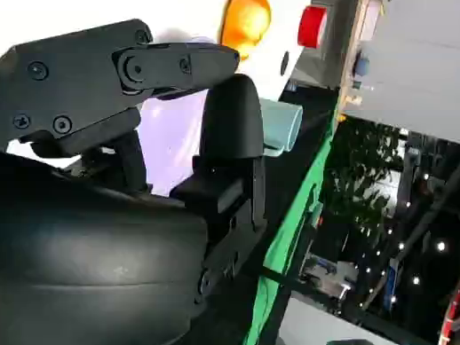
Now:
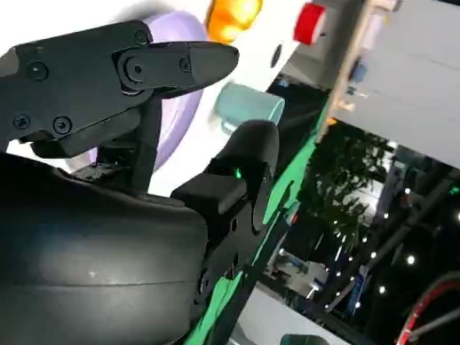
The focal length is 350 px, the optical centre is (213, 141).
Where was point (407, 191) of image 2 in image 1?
[426, 176]
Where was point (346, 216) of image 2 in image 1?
[369, 211]
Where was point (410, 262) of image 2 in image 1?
[441, 248]
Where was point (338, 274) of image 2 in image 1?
[368, 270]
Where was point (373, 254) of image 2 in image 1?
[401, 246]
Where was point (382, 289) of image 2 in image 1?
[416, 280]
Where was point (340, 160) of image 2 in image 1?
[354, 155]
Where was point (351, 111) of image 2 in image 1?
[358, 104]
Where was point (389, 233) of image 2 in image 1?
[414, 222]
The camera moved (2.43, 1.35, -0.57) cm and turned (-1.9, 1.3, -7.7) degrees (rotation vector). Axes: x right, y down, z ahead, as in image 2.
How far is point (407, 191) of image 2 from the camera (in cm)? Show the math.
In image 1: (426, 176)
Lens distortion: small
With the camera's turn undone = (426, 176) rotated by (1.9, -1.3, 7.7) degrees = (409, 191)
Disparity in x = 409 − 407 = 2 px, too small to triangulate
Estimated depth ≈ 448.9 cm
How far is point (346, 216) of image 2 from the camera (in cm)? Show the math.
In image 1: (369, 211)
Lens distortion: small
With the camera's turn undone = (369, 211) rotated by (1.9, -1.3, 7.7) degrees = (349, 218)
Disparity in x = 349 − 346 = 3 px, too small to triangulate
Estimated depth ≈ 424.8 cm
